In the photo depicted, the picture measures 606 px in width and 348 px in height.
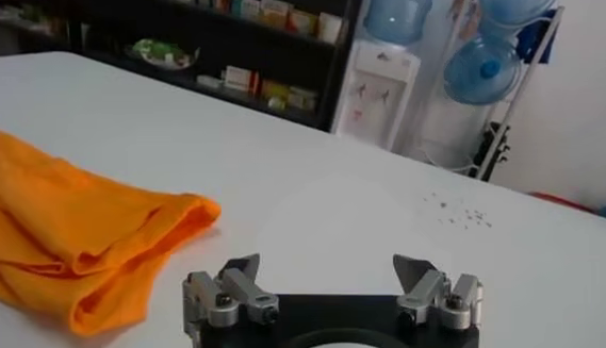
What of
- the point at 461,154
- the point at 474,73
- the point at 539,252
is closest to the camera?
the point at 539,252

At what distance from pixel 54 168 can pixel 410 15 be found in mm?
1407

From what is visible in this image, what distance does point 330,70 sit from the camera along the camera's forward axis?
1.627m

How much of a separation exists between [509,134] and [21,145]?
6.397ft

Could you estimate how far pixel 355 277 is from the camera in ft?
1.183

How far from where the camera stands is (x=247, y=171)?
0.505m

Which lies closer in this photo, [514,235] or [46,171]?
[46,171]

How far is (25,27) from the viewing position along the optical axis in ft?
6.825

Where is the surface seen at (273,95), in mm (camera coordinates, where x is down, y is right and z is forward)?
(-420, -159, 1901)

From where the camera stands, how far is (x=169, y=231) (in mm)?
356

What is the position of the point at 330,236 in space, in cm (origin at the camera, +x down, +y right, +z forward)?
(7.4, 3.3, 41.3)

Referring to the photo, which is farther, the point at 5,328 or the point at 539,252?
the point at 539,252

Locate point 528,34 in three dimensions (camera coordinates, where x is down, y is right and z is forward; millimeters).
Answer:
(-542, 880, 1355)

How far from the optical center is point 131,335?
25.7 centimetres

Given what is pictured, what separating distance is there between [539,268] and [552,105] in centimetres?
159.7

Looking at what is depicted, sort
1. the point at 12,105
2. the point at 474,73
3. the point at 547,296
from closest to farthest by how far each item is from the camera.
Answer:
the point at 547,296 → the point at 12,105 → the point at 474,73

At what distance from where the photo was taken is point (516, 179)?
186.4 centimetres

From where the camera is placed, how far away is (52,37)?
2034 millimetres

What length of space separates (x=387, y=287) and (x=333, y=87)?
60.00 inches

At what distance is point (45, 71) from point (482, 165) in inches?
62.61

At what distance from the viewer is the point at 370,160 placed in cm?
63.3

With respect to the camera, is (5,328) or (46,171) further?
(46,171)

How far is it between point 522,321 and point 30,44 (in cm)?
295.6
